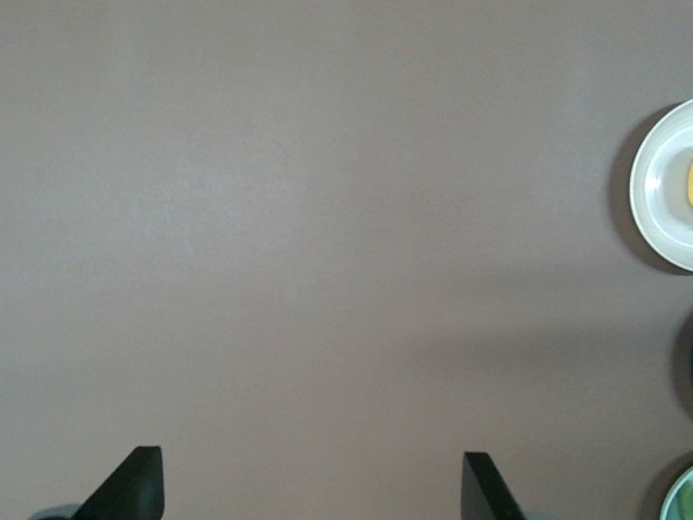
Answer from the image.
what depth is the spot at x=365, y=222 at
Report lengths in metres.
0.601 m

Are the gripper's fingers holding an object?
No, there is nothing between the fingers but the bare surface.

Distance of the beige plate at x=656, y=213 from the lens? Report lengths in metres.
0.578 m

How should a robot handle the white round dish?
It should grip the rim gently and keep the dish level so that nothing tips out.

camera to the spot at x=36, y=309 distance pls
Report lengths in metres.
0.621 m

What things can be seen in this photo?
A white dish with something yellow in it, part of a pale-rimmed item with green inside, a sliver of a dark object and two dark gripper fingers are in view over a plain greyish surface.

